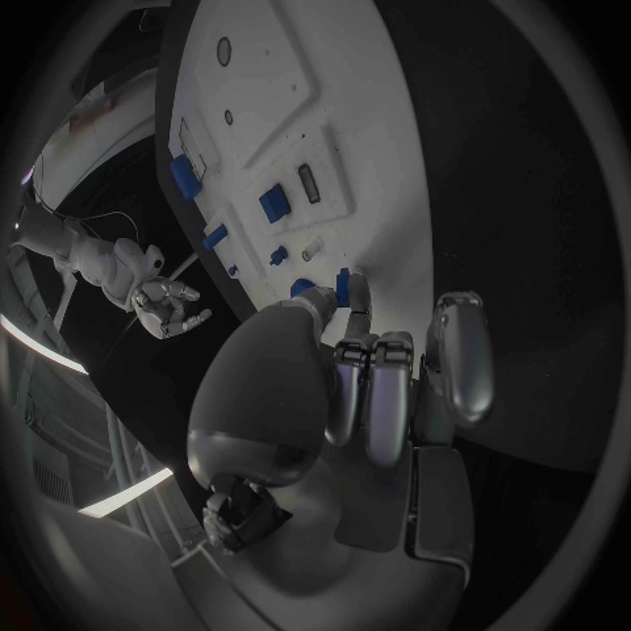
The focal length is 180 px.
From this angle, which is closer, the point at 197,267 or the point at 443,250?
the point at 443,250

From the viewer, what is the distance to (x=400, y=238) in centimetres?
11.4

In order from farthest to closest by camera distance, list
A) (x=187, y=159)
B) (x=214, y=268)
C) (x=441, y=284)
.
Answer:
(x=214, y=268) > (x=187, y=159) > (x=441, y=284)

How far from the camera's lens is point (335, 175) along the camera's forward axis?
0.105 meters

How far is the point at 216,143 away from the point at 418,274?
0.827 feet

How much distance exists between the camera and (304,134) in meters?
0.105

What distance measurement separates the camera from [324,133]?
9.1cm

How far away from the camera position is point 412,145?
72mm

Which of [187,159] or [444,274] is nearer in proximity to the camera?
[444,274]

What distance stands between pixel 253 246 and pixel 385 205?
0.214 metres

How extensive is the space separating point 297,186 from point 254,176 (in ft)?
0.235

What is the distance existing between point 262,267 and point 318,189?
0.186m

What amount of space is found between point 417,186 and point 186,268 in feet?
5.802

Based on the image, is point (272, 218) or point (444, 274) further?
point (272, 218)

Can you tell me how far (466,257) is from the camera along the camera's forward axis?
9.3 cm

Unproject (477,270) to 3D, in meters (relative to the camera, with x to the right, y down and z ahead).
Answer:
(0.109, -0.026, 0.091)

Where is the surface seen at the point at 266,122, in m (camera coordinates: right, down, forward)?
(-0.040, -0.121, 0.104)

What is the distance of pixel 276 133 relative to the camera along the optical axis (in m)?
0.111

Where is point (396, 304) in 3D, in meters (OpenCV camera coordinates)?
(0.071, -0.009, 0.154)

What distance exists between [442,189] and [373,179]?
4.4 cm

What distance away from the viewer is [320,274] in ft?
0.662

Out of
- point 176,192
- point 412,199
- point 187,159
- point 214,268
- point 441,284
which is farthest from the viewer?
point 214,268

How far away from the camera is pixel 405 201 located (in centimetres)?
9.6
